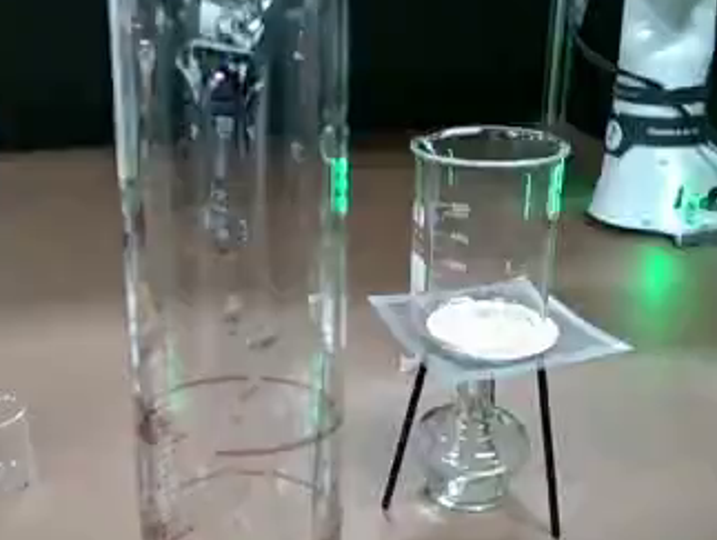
Input: From the camera, how far is the graduated cylinder seen at 231,365? No need to be exact. Reply in plain English.
Output: It's about 11 centimeters away.
Input: Find the depth of the surface at 576,167. No need to be exact. Reply in plain English.
Output: Looks like 145 centimeters.
Input: In the actual world, the graduated cylinder seen at 231,365 is how far from the surface at 438,516? No need to be exact. Reply in plain English.
Output: Somewhere around 50 centimeters.
Input: Does the gap between the lens and the surface at 394,130 exceed 300 centimeters? True or false?
Output: False
Input: The surface at 438,516 farther than the surface at 251,261 by? No need to be exact. Reply in plain English.
Output: I'd say 47 centimeters.
Input: Camera-to-surface at 362,210 range? No need to be exact. Reply in plain English.
Output: Roughly 123 centimeters.
